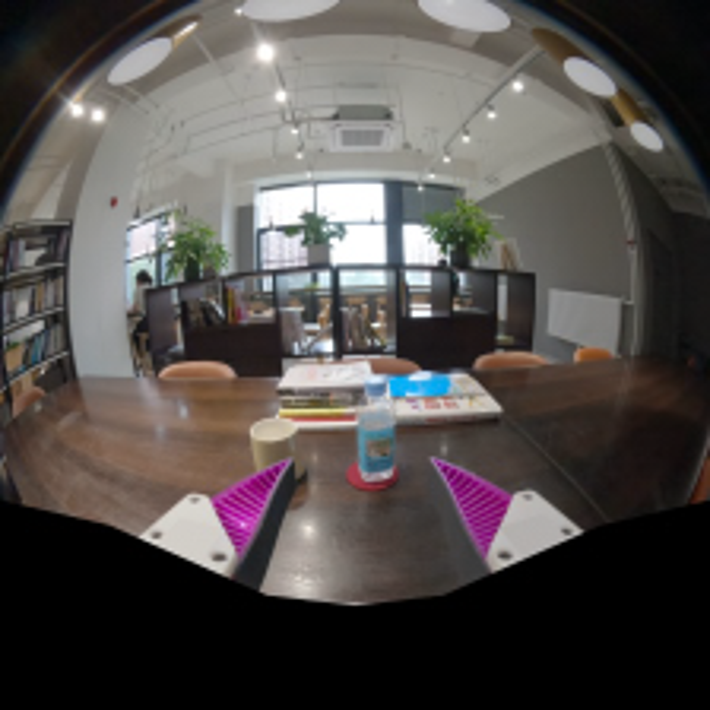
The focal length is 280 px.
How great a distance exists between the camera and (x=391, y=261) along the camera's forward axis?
604.1 cm

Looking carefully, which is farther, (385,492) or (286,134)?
(286,134)

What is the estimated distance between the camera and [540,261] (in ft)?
11.65

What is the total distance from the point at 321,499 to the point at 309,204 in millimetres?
6618

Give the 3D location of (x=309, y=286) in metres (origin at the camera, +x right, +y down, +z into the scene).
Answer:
(-1.049, -1.512, 6.046)

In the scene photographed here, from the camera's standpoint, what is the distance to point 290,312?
70.83 inches

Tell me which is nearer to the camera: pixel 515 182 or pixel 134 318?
pixel 134 318

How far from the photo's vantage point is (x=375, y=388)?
1.279 ft

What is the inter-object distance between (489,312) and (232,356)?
6.042ft

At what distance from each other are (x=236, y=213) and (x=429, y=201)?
15.219 ft

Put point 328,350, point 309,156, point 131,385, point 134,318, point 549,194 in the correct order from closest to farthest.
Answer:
point 131,385 → point 328,350 → point 134,318 → point 549,194 → point 309,156

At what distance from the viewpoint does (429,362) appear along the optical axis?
1840 mm

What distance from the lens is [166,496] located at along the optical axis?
0.34 m

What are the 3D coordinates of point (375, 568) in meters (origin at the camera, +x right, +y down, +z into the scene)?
(0.023, 0.253, 0.252)

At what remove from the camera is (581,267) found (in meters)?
2.60

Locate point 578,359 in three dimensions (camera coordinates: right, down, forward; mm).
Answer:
(1124, 28, 1057)

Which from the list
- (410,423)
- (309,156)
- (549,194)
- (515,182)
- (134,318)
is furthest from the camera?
(309,156)

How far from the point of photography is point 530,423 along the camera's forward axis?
1.812 ft

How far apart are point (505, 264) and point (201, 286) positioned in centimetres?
241.3

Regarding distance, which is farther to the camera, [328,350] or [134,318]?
[134,318]

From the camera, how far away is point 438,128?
3656 millimetres

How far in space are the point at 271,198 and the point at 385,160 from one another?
9.224ft

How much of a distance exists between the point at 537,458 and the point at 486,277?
176.0 centimetres
